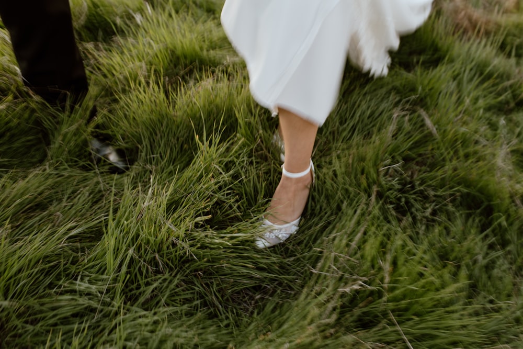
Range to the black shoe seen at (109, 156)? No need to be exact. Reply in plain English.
The black shoe seen at (109, 156) appears at a camera distance of 47 inches.

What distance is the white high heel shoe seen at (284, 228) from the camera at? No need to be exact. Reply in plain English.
The white high heel shoe seen at (284, 228) lies at roughly 44 inches from the camera.

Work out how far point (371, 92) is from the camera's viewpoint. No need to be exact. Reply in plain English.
Point (371, 92) has a depth from the camera of 52 inches.

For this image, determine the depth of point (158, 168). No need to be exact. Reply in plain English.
The z-distance from the camera to point (158, 168) is 45 inches.

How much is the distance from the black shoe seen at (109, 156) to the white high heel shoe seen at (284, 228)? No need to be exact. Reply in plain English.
The segment joining the black shoe seen at (109, 156) and the white high heel shoe seen at (284, 228) has a length of 17 inches.

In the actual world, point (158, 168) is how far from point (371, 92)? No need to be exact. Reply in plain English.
A string stretched from point (158, 168) to point (371, 92) would measure 22 inches.

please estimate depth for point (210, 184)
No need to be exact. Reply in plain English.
The z-distance from the camera to point (210, 184) is 43 inches.

